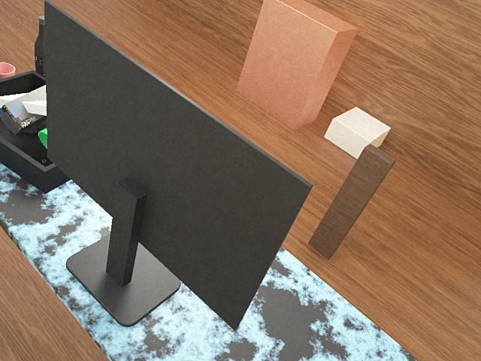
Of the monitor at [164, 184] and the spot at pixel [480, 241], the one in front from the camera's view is the monitor at [164, 184].
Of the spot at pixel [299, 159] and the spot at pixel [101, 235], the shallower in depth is the spot at pixel [101, 235].
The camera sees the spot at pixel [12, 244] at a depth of 1.91 metres.
